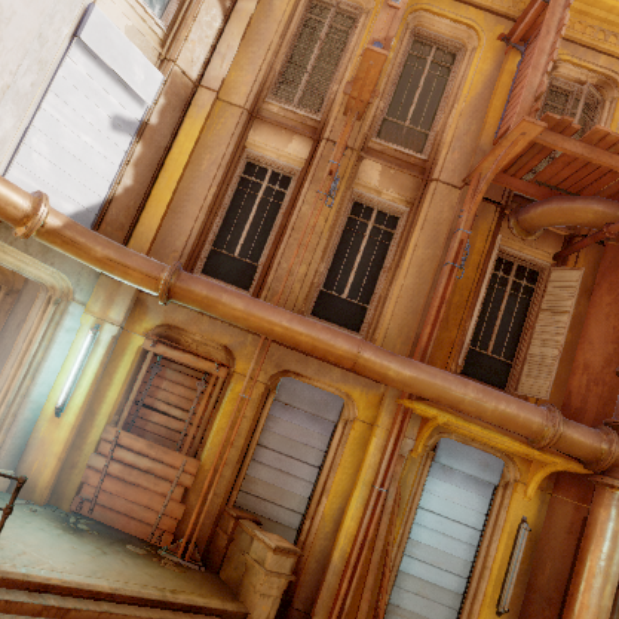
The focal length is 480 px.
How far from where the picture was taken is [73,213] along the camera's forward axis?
7.43 m

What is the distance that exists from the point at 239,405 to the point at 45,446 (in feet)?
10.6

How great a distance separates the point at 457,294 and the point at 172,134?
6.06 m

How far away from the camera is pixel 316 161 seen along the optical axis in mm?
9277

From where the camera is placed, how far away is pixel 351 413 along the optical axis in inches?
330

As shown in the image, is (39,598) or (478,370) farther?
(478,370)

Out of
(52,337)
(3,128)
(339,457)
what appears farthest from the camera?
(339,457)

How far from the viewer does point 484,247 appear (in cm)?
946

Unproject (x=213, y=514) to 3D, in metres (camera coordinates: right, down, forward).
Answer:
(-1.62, 3.41, 7.56)

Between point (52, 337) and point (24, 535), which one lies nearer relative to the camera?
point (24, 535)

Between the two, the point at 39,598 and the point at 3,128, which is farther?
the point at 3,128

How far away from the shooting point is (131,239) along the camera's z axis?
823 cm

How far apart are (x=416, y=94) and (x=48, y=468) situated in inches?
392

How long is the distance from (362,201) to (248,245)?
243 cm

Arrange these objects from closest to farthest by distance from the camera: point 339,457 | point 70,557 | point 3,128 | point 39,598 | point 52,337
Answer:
1. point 39,598
2. point 70,557
3. point 3,128
4. point 52,337
5. point 339,457

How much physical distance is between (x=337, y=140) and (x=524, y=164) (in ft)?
10.7

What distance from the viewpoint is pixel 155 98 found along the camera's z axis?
8327 millimetres

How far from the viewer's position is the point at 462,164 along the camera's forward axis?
967cm

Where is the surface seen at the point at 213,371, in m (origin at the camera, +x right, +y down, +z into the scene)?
(-1.68, 1.09, 7.98)

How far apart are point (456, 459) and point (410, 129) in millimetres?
6503

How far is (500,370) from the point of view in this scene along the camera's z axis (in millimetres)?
9487

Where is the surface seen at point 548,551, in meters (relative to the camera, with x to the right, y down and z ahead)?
(3.91, 4.04, 8.16)

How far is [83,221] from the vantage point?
758 cm
